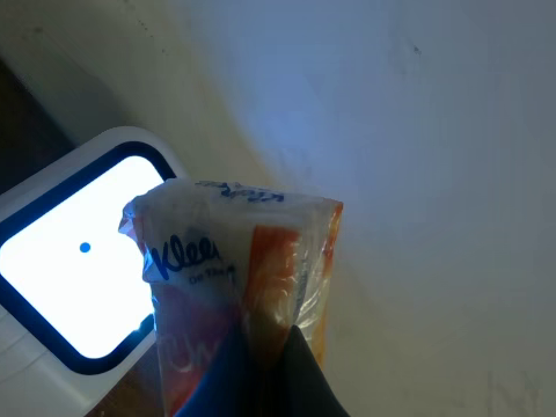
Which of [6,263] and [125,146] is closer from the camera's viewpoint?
[6,263]

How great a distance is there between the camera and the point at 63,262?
0.474 ft

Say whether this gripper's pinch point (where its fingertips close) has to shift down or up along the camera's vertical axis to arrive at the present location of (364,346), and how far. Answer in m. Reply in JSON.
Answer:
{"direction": "down", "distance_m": 0.070}

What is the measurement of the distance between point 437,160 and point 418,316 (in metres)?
0.12

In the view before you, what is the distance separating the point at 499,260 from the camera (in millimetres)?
204

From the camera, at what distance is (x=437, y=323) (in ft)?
0.81

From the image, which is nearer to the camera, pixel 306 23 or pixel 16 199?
pixel 16 199

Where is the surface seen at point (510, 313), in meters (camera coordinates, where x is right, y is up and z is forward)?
(0.136, -0.061, 0.225)

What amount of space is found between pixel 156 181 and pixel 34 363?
0.287 ft

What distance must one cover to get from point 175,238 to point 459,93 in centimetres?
13.1

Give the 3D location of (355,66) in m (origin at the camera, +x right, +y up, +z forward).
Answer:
(0.033, 0.061, 0.163)

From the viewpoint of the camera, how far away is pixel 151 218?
101mm

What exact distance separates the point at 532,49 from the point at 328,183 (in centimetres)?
10.2

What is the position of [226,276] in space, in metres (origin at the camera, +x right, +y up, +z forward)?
(-0.012, -0.016, 0.090)

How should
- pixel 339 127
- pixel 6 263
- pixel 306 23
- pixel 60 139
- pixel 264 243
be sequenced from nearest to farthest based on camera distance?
pixel 264 243, pixel 6 263, pixel 306 23, pixel 339 127, pixel 60 139

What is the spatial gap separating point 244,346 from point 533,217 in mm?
166

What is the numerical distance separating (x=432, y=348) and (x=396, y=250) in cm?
9.4

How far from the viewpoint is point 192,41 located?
17.4cm

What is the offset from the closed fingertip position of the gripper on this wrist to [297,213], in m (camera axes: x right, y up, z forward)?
(0.009, 0.033, 0.003)

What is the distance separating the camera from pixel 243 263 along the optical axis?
88 millimetres

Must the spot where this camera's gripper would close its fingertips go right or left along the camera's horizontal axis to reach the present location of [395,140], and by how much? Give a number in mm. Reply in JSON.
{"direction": "right", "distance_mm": 59}

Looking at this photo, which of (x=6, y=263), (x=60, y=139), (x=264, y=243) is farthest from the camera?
(x=60, y=139)

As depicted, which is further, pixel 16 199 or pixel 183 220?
pixel 16 199

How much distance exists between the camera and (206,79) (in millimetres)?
184

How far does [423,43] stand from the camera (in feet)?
0.49

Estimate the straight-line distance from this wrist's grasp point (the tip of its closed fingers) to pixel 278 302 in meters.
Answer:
0.02

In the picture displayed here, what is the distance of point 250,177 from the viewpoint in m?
0.21
